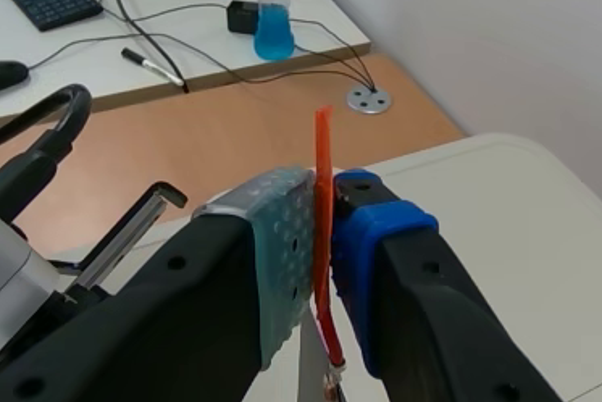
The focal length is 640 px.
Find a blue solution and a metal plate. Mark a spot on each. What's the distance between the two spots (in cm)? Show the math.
Blue solution: at (271, 44), depth ≈ 106.0 cm
Metal plate: at (362, 100), depth ≈ 101.7 cm
Offset in the image plane ≈ 18.3 cm
Depth offset = 106.0 − 101.7 = 4.3 cm
Distance = √(offset in the image plane² + depth offset²) = √(18.3² + 4.3²) = 18.8 cm
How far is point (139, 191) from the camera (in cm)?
82.6
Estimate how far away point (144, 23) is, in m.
1.09
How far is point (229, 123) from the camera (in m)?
0.95
